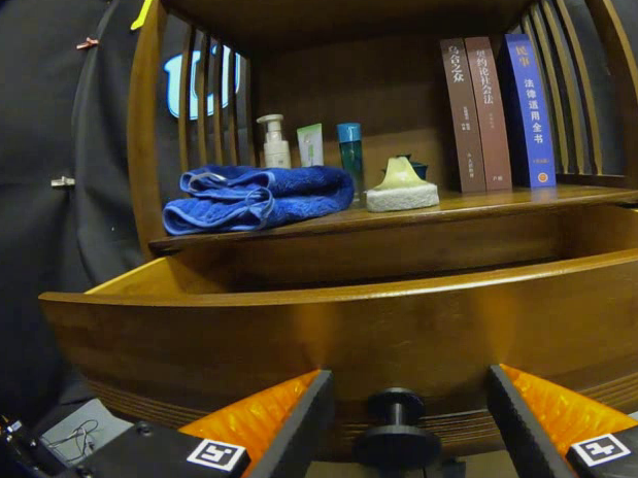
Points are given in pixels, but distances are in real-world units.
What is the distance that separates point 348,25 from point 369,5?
0.272 ft

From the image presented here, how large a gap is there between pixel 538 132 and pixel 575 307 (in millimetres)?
364

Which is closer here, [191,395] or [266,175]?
[191,395]

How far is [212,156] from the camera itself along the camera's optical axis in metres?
0.50

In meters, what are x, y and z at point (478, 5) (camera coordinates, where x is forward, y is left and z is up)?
(0.389, -0.231, 0.462)

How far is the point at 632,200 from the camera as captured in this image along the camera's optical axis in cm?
21.6

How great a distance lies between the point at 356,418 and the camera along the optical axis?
0.15 m

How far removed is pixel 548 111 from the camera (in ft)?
1.26

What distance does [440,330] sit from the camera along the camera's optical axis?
13.2 centimetres

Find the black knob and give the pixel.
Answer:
(396,430)

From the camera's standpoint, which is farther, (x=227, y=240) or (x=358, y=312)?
(x=227, y=240)

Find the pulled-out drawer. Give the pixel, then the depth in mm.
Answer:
(411, 332), 135 mm

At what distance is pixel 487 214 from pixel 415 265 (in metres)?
0.17

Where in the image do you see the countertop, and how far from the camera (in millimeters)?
(463,208), 266 millimeters

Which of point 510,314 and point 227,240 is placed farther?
point 227,240

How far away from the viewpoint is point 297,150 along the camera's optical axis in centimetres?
63.4

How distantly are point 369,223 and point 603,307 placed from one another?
203 mm

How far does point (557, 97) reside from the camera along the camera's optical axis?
1.190ft

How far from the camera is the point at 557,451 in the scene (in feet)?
0.18

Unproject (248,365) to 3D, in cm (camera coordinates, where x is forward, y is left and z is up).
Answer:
(15.8, 3.9, -7.2)
